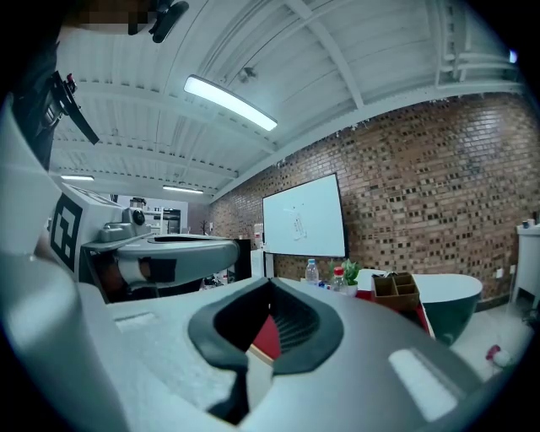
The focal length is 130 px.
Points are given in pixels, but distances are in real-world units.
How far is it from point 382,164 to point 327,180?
2.347 ft

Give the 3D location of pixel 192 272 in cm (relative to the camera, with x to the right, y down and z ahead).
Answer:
(-6.8, 5.0, 9.6)

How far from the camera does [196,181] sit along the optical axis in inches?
148.87

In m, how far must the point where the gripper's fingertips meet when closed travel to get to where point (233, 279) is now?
2.77

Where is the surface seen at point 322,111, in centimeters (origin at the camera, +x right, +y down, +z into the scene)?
(83.1, -166.1, 164.0)

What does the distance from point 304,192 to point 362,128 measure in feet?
3.98

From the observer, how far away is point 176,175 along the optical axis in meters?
3.17

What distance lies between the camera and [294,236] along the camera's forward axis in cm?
161.4

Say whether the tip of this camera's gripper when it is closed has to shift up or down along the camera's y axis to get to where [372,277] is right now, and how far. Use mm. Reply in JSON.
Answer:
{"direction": "down", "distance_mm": 253}

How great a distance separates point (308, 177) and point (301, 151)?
1.674 feet

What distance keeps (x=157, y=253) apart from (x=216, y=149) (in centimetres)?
296.9

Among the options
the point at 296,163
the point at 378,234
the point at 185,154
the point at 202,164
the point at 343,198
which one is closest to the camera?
the point at 378,234

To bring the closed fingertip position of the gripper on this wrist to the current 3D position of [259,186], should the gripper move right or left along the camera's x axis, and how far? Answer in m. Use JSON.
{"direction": "left", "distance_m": 0.243}

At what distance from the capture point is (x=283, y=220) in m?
1.75

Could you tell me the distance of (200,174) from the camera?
333.5 cm

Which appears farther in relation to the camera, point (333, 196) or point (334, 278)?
point (333, 196)

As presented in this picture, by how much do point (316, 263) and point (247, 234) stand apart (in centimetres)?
168.6

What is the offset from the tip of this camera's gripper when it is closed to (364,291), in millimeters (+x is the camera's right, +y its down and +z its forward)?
(524, 375, 446)

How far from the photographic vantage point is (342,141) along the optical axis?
148.9 cm

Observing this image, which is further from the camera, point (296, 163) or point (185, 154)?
point (185, 154)

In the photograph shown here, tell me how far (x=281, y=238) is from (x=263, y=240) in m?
0.38

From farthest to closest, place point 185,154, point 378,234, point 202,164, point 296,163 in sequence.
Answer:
point 202,164 → point 185,154 → point 296,163 → point 378,234

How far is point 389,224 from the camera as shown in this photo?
3.548 feet

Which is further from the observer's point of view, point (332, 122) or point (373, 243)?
point (332, 122)

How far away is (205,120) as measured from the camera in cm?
146.4

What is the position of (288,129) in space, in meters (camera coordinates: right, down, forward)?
(0.325, -1.559, 2.063)

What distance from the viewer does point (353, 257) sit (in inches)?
52.37
